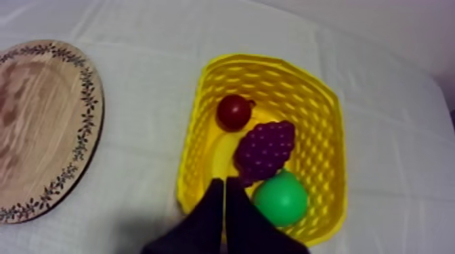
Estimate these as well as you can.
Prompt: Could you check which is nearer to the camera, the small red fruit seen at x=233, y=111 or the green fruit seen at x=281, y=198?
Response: It's the green fruit.

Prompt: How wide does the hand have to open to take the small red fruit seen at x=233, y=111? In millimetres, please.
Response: It's about 44 millimetres across.

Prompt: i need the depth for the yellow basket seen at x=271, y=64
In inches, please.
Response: 12.4 inches.

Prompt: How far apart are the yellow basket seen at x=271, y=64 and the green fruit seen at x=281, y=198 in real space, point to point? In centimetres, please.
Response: I get 16.0 centimetres.

